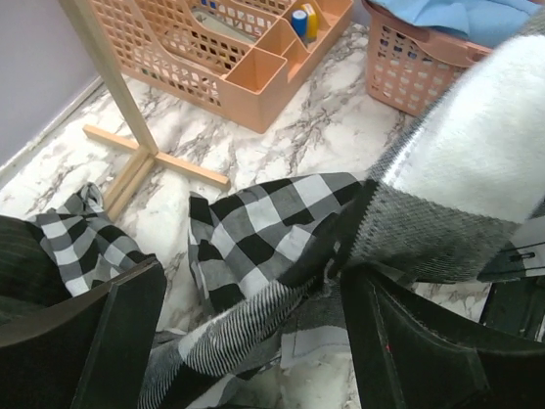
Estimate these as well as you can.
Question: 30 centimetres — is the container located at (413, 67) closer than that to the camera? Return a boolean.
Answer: False

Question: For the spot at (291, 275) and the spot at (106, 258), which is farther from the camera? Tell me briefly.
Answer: The spot at (106, 258) is further away.

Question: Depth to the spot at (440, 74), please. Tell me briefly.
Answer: That's 52.8 centimetres.

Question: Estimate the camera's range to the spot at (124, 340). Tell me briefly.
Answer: About 10.5 centimetres.

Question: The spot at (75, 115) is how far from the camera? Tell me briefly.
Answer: 67.7 centimetres.

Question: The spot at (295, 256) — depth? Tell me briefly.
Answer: Maybe 48.9 centimetres.

